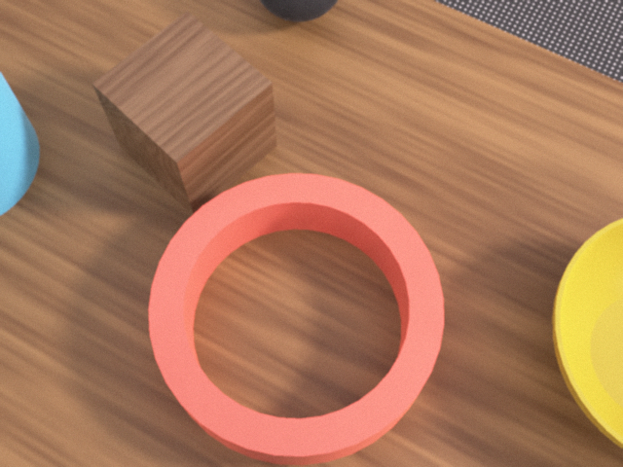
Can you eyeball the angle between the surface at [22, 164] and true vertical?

Roughly 1°.

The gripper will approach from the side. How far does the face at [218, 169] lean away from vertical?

Roughly 0°.

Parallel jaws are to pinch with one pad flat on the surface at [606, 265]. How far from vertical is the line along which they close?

Roughly 49°.

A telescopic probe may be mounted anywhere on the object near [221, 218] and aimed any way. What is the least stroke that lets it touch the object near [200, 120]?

Roughly 0.9 centimeters.

